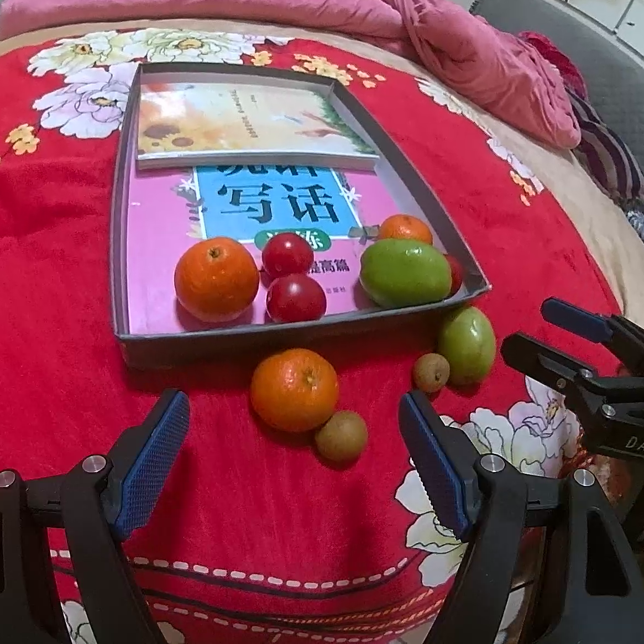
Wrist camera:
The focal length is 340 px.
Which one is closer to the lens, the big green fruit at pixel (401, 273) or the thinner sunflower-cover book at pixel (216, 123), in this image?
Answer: big green fruit
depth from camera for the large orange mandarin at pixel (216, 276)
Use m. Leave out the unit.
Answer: 0.143
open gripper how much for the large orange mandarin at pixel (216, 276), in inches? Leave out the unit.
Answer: 1.5
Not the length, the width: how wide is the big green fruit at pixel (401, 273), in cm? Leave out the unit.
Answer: 3.7
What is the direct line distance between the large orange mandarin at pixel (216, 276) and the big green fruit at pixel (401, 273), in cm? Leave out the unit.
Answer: 9.7
